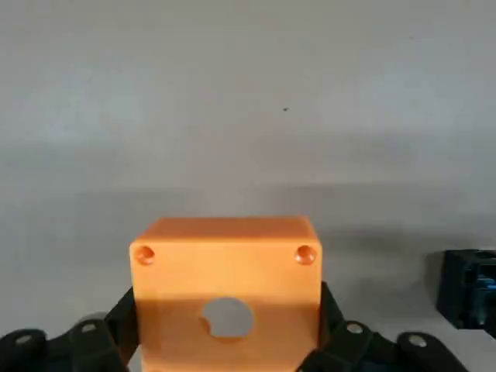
end effector lateral offset to the orange box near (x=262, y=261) ... Right by 1.4 cm.
Own-frame vertical gripper shift toward the orange box ... Up.
